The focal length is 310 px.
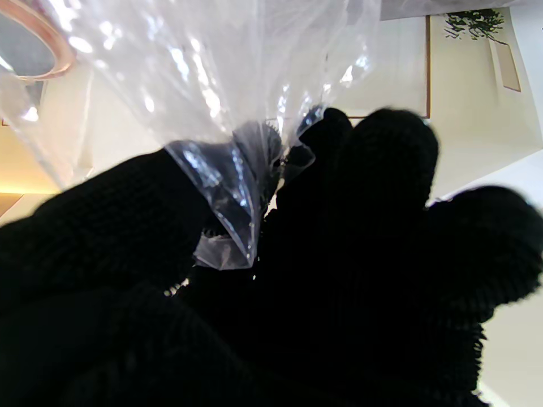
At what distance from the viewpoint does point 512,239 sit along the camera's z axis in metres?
0.054

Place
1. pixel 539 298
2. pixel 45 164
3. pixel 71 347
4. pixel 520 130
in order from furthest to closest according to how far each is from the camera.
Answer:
pixel 45 164 > pixel 520 130 > pixel 539 298 > pixel 71 347

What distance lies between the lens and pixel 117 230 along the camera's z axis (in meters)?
0.059

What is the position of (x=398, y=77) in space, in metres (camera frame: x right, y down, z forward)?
(0.145, -0.145, 0.360)

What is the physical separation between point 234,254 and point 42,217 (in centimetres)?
5.8

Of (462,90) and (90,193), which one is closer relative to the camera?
(90,193)

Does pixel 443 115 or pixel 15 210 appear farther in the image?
pixel 15 210

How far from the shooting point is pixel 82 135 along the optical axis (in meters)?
0.509

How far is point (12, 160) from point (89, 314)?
0.682m

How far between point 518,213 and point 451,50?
38.0 cm

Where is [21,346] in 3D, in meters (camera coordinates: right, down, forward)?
(-0.036, 0.021, 0.043)

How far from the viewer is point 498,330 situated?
0.278 m

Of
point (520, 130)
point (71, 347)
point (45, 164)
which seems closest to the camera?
point (71, 347)

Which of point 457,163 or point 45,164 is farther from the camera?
point 45,164

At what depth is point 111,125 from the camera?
49.5cm

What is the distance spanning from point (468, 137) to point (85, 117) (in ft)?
1.814

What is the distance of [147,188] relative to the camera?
67 millimetres

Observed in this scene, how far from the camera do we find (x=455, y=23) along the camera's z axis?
1.187ft

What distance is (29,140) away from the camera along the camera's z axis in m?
0.531

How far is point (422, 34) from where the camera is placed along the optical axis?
1.182 ft

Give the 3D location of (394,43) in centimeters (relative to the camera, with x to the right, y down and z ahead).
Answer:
(14.3, -18.6, 36.6)

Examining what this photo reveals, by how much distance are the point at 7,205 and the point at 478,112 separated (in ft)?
2.384

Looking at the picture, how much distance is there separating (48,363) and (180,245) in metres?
0.033
